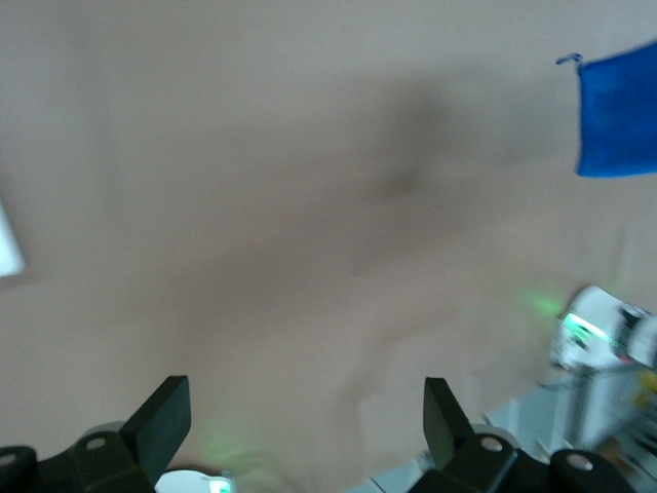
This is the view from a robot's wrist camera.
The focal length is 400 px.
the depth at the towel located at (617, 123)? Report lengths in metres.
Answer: 0.475 metres.
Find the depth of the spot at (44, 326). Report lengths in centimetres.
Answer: 49.4 centimetres.
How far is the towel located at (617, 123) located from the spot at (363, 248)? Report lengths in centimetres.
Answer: 38.3 centimetres.
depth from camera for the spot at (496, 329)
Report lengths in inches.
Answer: 36.1 inches.
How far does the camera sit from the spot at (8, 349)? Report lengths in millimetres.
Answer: 484 millimetres.
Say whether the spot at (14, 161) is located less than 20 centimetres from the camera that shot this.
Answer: No.
